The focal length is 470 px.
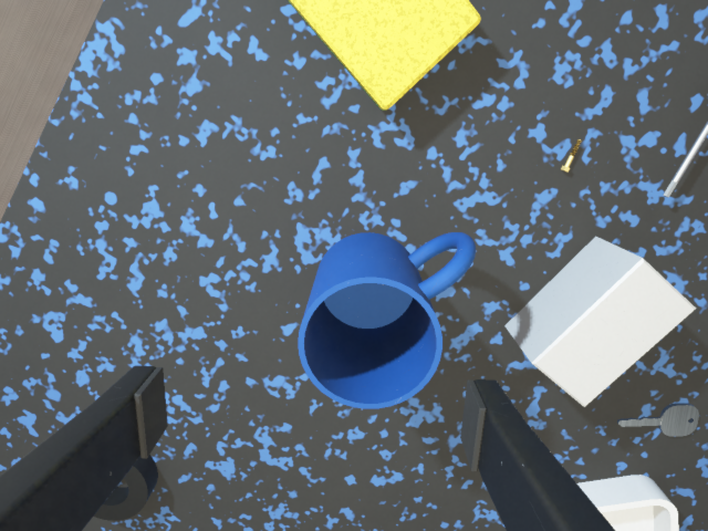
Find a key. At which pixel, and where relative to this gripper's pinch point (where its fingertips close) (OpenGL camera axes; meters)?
(669,419), offset (0.248, -0.073, -0.207)

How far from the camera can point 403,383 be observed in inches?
9.93

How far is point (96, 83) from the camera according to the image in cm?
29.5

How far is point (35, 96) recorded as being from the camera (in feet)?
2.39

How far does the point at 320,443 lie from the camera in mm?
366

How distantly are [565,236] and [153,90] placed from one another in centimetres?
28.4

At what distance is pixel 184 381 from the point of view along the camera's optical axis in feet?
1.16

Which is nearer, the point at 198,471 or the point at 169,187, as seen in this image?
the point at 169,187

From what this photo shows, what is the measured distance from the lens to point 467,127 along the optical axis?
299mm

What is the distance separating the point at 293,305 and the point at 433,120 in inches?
6.15

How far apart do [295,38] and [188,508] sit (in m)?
0.36

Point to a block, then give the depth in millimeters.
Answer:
(596,319), 272 millimeters

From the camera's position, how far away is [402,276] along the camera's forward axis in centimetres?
23.9

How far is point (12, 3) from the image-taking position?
1.926ft

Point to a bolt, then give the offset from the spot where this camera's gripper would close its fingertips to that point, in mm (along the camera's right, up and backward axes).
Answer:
(571, 157), offset (150, 111, -154)

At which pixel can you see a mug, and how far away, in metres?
(376, 321), 0.333 metres

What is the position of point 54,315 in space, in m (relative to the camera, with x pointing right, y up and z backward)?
(-0.215, -0.036, -0.340)

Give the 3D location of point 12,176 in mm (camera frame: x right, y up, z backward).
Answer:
(-576, 150, -796)

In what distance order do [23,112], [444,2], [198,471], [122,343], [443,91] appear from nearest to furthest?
[444,2] → [443,91] → [122,343] → [198,471] → [23,112]

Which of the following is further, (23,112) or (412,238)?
(23,112)

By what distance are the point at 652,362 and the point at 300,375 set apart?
0.26 metres
